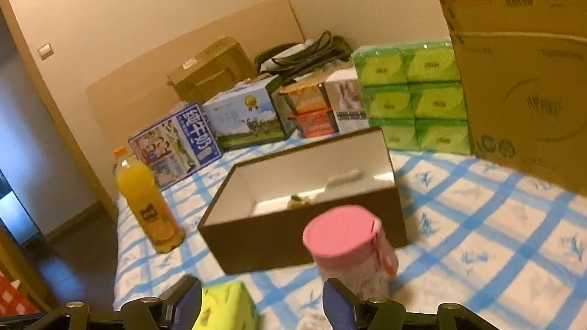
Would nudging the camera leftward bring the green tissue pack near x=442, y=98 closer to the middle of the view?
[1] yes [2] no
2
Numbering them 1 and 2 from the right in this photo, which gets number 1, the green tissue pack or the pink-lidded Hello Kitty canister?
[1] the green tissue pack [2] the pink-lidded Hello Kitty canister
1
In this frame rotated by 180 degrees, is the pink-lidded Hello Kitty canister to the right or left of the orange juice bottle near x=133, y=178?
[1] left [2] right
1
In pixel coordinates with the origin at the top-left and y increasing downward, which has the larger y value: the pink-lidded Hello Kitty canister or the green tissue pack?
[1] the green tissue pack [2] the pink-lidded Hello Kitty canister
2
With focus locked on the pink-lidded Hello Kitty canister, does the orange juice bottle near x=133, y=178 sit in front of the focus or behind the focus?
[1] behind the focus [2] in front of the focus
1
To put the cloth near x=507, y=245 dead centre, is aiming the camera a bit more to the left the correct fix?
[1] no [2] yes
1
